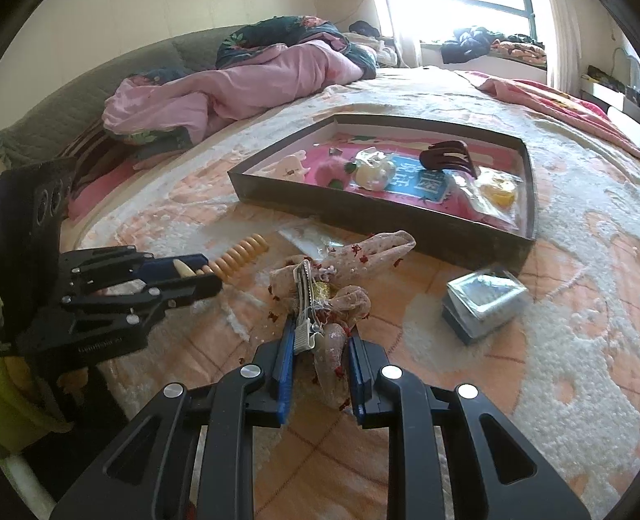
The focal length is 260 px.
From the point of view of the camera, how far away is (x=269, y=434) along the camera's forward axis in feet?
0.35

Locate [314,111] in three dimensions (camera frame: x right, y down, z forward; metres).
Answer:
(-0.015, -0.383, 0.579)

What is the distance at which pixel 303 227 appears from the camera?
22.0 centimetres

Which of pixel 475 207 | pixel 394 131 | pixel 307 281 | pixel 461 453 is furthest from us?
pixel 394 131

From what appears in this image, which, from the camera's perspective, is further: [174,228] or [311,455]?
[174,228]

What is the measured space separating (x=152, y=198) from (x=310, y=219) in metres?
0.35

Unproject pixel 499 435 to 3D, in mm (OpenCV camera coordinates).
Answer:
(49, 48, 43)

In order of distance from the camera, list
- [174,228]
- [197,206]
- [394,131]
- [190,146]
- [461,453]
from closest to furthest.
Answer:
[461,453], [174,228], [197,206], [394,131], [190,146]

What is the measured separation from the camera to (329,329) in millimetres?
103

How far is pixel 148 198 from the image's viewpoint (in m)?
0.39

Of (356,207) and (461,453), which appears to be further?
(356,207)

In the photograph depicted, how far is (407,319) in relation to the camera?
0.14 meters

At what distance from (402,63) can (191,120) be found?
217.4cm

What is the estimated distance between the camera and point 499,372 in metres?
0.10

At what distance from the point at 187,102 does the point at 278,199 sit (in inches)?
26.06

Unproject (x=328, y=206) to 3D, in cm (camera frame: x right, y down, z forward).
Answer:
(0.7, -4.3, 20.3)

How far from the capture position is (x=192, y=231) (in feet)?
0.85

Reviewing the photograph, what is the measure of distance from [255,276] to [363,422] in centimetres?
14.3

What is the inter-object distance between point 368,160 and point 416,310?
15.7 centimetres

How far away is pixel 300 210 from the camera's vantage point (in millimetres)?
230

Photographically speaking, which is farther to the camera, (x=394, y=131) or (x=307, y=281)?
(x=394, y=131)

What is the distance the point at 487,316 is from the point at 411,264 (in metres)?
0.07

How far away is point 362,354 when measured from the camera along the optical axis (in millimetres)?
86
